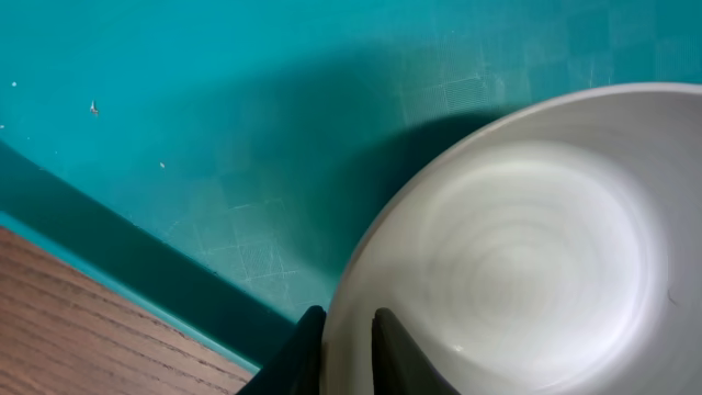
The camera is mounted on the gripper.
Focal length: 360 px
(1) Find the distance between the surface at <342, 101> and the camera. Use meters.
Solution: 0.111 m.
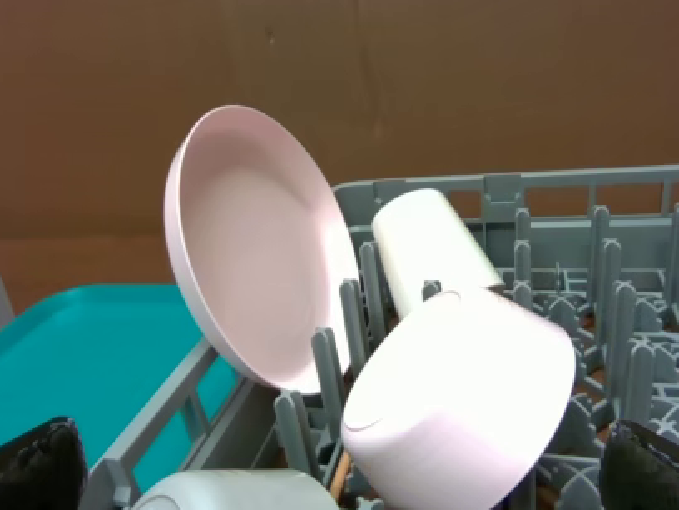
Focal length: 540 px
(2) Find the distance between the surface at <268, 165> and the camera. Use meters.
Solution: 0.378 m.
